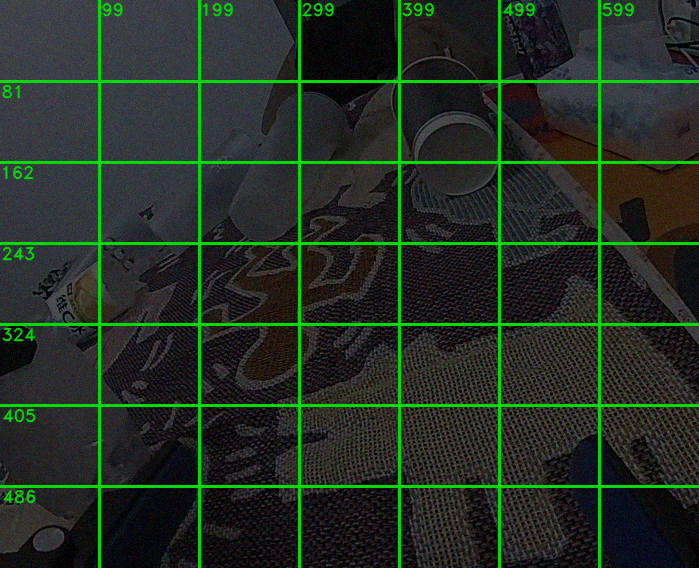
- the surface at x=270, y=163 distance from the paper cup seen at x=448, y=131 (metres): 0.203
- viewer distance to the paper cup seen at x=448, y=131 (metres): 0.310
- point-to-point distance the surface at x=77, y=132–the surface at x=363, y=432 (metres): 2.062
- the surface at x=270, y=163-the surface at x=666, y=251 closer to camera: surface at x=666, y=251
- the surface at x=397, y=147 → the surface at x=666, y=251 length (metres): 0.320
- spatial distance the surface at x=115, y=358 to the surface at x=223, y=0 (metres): 1.592
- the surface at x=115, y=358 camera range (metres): 0.396
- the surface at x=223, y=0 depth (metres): 1.496
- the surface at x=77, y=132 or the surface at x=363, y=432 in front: surface at x=363, y=432
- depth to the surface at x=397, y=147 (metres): 0.484
